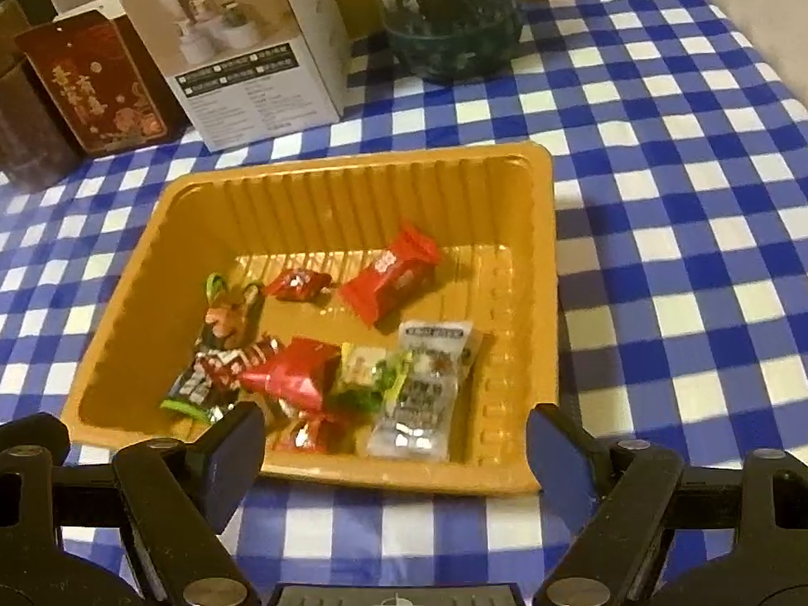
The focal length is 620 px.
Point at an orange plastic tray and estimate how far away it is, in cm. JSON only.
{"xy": [365, 179], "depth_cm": 40.3}
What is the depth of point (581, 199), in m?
0.422
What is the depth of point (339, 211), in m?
0.422
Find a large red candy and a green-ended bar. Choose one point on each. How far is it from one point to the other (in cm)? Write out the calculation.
Large red candy: pixel (394, 274), depth ≈ 38.2 cm
Green-ended bar: pixel (194, 388), depth ≈ 37.2 cm
Difference in the image plane ≈ 14.5 cm
Depth difference = 38.2 - 37.2 = 1.0 cm
Straight-line distance = √(difference in the image plane² + depth difference²) = √(14.5² + 1.0²) = 14.5 cm
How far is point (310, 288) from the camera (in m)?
0.414
